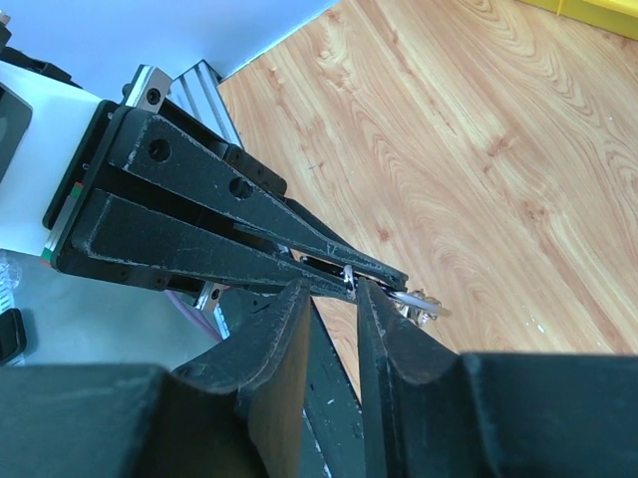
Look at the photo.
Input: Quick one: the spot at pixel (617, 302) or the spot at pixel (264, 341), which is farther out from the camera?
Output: spot at pixel (617, 302)
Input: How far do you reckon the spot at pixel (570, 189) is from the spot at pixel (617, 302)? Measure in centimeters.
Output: 13
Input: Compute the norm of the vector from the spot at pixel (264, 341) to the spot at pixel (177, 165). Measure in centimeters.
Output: 8
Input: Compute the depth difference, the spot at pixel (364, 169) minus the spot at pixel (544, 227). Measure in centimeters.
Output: 9
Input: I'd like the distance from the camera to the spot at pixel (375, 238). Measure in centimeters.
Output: 52
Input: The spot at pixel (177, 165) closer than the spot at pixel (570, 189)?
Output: yes
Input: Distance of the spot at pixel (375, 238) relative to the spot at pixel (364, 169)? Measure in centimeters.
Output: 9
